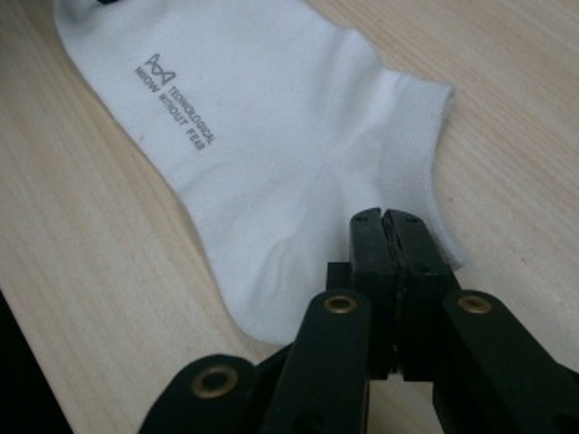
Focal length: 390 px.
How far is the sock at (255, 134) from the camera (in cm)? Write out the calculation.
True size ≈ 8.4 cm
Opposite edges: (172, 187), (379, 57)
Apparent size = √((379 − 172)² + (187 − 57)²) = 244 px
Distance = focal length × true size ÷ apparent size = 390 × 8.4 ÷ 244 = 13.4 cm
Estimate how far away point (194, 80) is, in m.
0.14
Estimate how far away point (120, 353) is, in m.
0.11
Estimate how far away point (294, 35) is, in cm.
14.5
